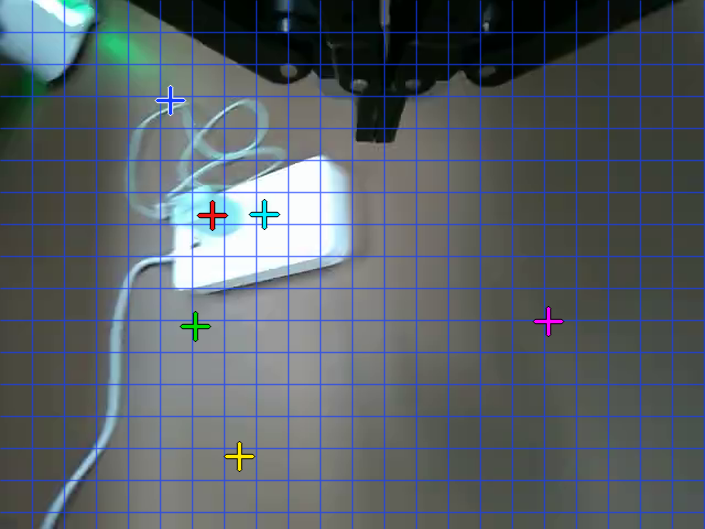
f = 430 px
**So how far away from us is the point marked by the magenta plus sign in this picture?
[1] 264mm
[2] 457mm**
1

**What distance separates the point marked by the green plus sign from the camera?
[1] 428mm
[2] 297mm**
1

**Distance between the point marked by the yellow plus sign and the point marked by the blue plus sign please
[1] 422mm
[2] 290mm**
1

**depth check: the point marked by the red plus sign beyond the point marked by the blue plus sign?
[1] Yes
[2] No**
2

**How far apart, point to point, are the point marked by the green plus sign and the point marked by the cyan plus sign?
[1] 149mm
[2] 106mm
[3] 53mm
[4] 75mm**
1

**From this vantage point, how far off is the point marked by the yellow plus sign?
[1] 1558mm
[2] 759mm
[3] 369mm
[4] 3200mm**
3

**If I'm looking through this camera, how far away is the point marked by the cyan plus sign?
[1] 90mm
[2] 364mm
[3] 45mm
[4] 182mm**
2

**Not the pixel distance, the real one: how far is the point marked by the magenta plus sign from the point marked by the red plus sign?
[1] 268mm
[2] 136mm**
1

